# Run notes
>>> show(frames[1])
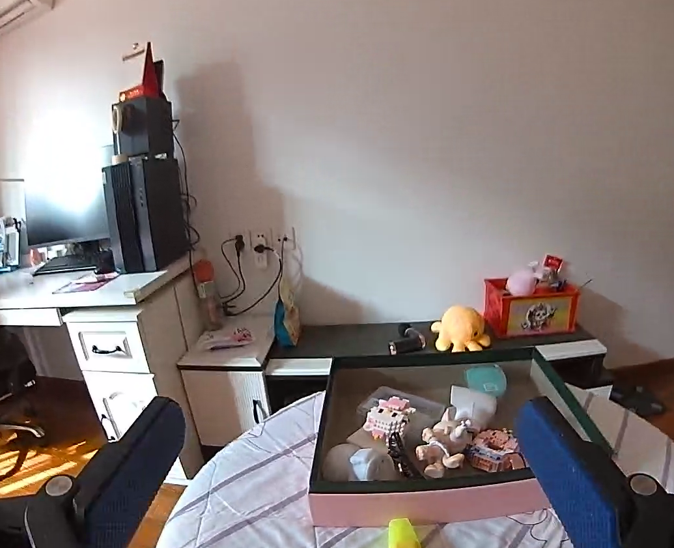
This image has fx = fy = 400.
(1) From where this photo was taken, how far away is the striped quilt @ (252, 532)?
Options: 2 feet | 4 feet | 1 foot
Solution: 1 foot
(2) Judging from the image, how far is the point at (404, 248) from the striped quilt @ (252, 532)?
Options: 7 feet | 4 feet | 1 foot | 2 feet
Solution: 4 feet
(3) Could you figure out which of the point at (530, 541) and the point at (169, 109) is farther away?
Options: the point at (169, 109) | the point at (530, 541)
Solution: the point at (169, 109)
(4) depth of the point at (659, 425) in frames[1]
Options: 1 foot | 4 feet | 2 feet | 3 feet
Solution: 4 feet
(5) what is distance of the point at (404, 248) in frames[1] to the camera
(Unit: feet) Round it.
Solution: 5 feet
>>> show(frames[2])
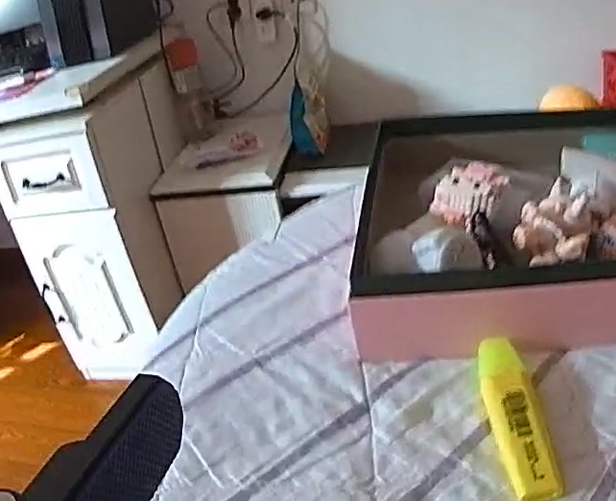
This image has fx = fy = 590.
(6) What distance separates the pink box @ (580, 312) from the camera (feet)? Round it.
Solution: 1 foot
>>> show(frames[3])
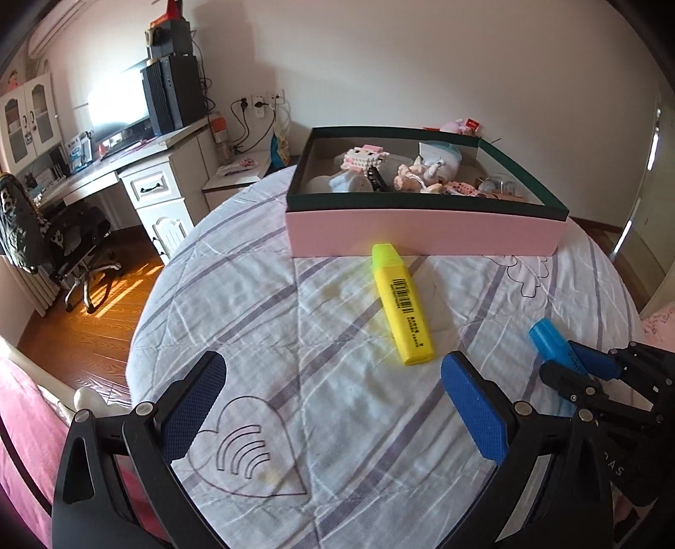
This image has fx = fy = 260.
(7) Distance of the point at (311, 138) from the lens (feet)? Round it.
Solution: 1 foot
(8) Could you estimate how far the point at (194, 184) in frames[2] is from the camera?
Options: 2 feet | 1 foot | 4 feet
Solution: 4 feet
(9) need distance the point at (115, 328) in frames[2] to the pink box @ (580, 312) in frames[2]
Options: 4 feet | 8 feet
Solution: 4 feet
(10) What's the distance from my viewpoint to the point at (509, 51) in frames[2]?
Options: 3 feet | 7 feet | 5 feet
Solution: 5 feet
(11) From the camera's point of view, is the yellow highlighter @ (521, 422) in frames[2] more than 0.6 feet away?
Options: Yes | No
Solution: Yes
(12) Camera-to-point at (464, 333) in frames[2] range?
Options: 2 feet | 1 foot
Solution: 1 foot
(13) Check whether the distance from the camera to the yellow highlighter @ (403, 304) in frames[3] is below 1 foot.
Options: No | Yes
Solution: Yes
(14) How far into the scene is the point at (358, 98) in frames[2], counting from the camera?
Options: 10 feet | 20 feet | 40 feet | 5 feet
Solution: 5 feet
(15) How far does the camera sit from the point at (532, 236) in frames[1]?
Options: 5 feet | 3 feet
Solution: 5 feet
